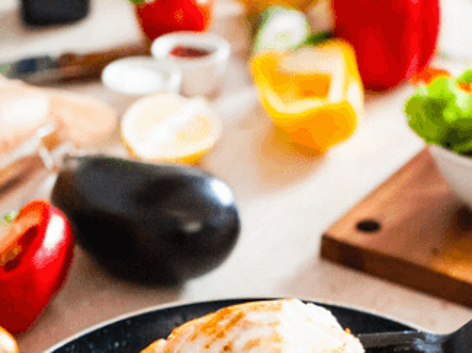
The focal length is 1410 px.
Estimate the distance that separates the spot at (x=195, y=349) and the red bell pepper @ (x=388, y=15). (Unit: cm) Roughly is fine. Digits only.
=> 44
What's the as-the-crow-flies distance from the spot at (x=125, y=28) to the eggplant @ (x=148, y=217)? (Unit: cm) Roughly is fine. Digits only.
=> 40
Which of these is closer to the viewer: the red bell pepper @ (x=388, y=15) or the eggplant?
=> eggplant
Quick one: depth of the spot at (x=195, y=349)? (Unit: cm) Roughly is fine. Digits only.
=> 73
